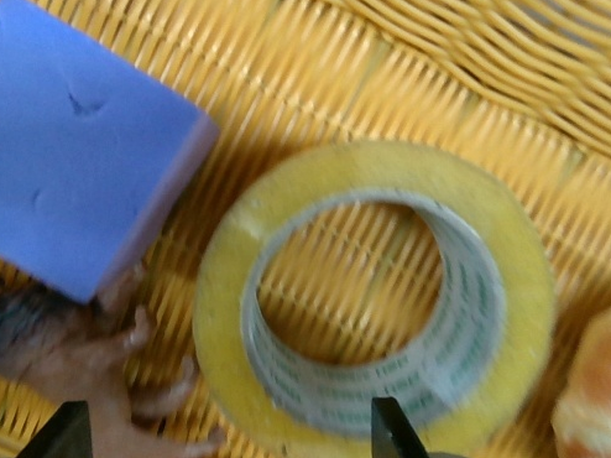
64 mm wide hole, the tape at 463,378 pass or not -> no
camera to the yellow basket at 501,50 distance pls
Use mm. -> ~157 mm
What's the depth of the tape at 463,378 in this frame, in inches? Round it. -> ~6 in
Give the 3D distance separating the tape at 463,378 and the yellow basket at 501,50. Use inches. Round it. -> ~4 in
